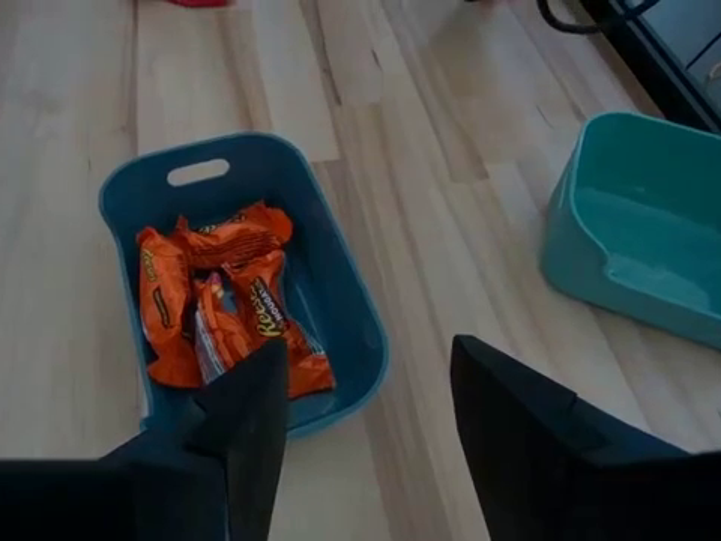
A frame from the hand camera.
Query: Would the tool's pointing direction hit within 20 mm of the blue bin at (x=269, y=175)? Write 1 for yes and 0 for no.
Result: 0
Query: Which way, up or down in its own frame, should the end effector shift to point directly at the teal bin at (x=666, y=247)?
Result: For pointing at the teal bin at (x=666, y=247), the required vertical shift in the tool frame is down.
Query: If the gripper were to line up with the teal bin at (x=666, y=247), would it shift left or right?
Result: Hmm, right.
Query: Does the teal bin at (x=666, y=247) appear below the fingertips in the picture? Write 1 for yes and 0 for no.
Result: 0.
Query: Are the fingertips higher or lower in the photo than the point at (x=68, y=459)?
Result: The fingertips are higher in the photo.
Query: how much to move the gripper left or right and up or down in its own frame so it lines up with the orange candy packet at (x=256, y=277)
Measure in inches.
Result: You'd move 1.6 in to the left and 1.4 in down.
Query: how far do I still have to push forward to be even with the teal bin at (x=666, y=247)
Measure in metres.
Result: About 0.195 m along the axis.
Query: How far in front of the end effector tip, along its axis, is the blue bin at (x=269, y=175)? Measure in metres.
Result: Something like 0.179 m.
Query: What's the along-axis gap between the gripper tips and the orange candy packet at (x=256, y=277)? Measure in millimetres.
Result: Around 142 mm forward.
